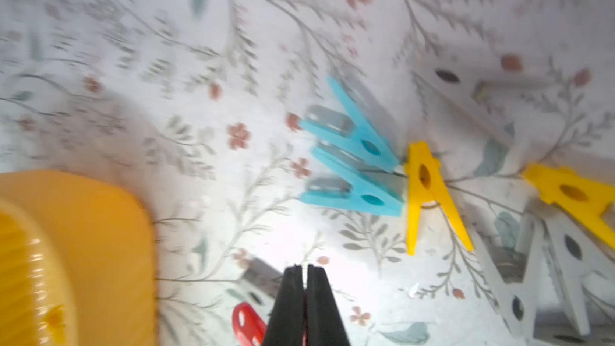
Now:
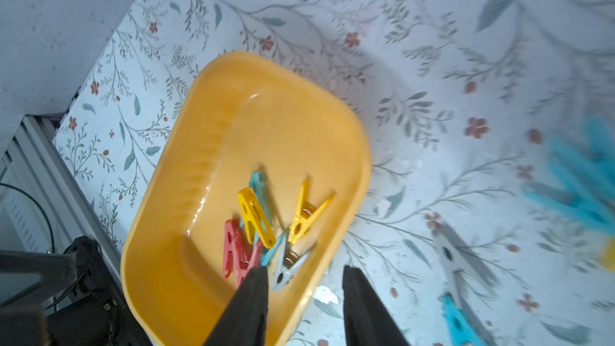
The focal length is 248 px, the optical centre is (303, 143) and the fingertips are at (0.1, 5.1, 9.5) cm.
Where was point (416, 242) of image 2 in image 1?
[237, 288]
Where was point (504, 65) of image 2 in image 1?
[233, 50]
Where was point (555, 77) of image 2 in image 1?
[285, 42]
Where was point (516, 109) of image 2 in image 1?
[265, 97]
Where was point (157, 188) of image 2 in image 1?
out of view
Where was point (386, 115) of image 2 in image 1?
[156, 157]
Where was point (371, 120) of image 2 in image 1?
[144, 168]
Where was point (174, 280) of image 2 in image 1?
out of view
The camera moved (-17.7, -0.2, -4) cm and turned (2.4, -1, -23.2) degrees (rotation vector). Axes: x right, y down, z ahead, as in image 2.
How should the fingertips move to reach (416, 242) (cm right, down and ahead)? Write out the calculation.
Same point in image 1: (237, 288)
Lens distortion: small
Corrected for the turn = (237, 288) rotated by (-2.4, 1, 23.2) degrees = (185, 263)
Parallax in x = 185 - 416 = -231 px
Pixels from centre = 185 - 303 = -118 px
Depth = (focal length × move right - pixels from centre × move ahead) / parallax = (248 × (-17.7) - (-118) × (-4)) / (-231) = (-4389.6 - 472) / (-231) = -4861.6 / (-231) = 21.0 cm
Right of the camera ≈ 9.6 cm
Down from the camera ≈ 7.9 cm
Offset = (right, down, depth) - fingertips = (9.6, 7.9, 21.0) - (0.1, 5.1, 9.5) = (9.5, 2.8, 11.5) cm
Between the fingers? no
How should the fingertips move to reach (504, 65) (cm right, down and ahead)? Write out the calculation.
Same point in image 1: (233, 50)
Lens distortion: small
Corrected for the turn = (233, 50) rotated by (-2.4, 1, 23.2) degrees = (278, 43)
Parallax in x = 278 - 504 = -226 px
Pixels from centre = 278 - 303 = -25 px
Depth = (focal length × move right - pixels from centre × move ahead) / parallax = (248 × (-17.7) - (-25) × (-4)) / (-226) = (-4389.6 - 100) / (-226) = -4489.6 / (-226) = 19.9 cm
Right of the camera ≈ 16.2 cm
Down from the camera ≈ -5.8 cm
Offset = (right, down, depth) - fingertips = (16.2, -5.8, 19.9) - (0.1, 5.1, 9.5) = (16.1, -10.9, 10.4) cm
Between the fingers? no
